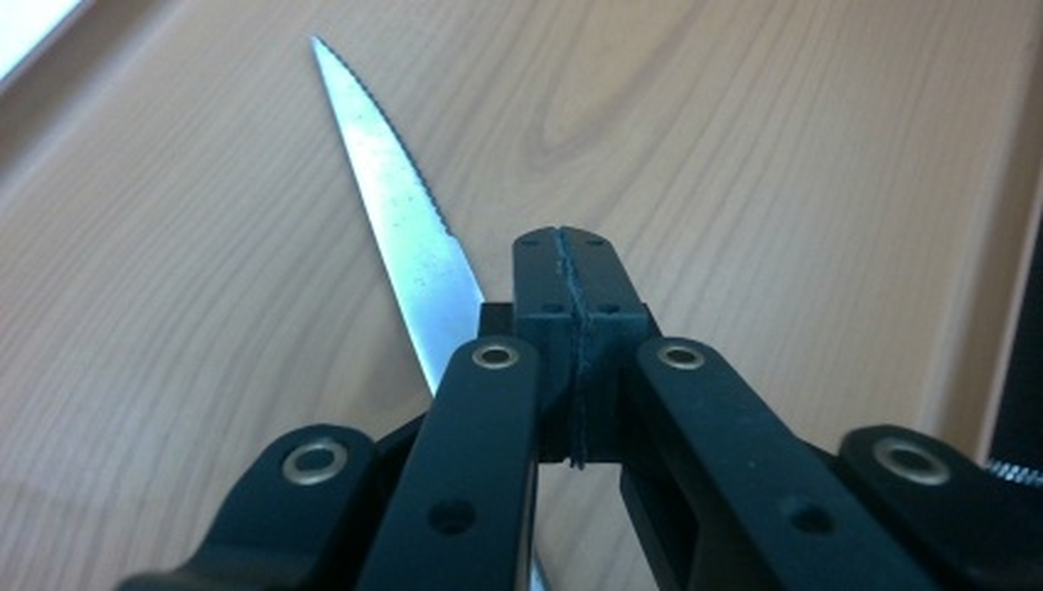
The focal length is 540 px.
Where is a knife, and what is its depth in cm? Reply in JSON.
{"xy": [436, 289], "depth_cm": 14.2}
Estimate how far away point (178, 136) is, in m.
0.15
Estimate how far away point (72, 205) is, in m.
0.14
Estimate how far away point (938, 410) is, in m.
0.15
